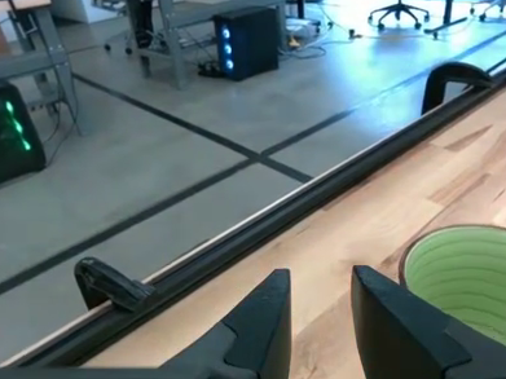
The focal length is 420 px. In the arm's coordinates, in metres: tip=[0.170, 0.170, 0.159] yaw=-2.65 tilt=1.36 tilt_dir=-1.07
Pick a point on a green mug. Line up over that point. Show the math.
Green mug: pixel (484, 272)
Spot straight below the gripper: below the picture
Error right in the picture: about 0.100 m
Error up in the picture: about 0.097 m
Picture right, in the arm's axes = (cos(yaw), sin(yaw)) = (cos(-2.65), sin(-2.65)) = (-0.882, -0.472)
Picture up, in the arm's axes = (-sin(yaw), cos(yaw)) = (0.472, -0.882)
Move = error right * picture right + error up * picture up = 0.100 * (-0.882, -0.472) + 0.097 * (0.472, -0.882) = (-0.042, -0.133) m
Goal = tip + move = (0.170, 0.170) + (-0.042, -0.133) = (0.128, 0.037) m
Distance to move = sqrt((-0.042)^2 + (-0.133)^2) = 0.139 m
Already lined up (within 0.02 m)? 0.139 >= 0.02, so no
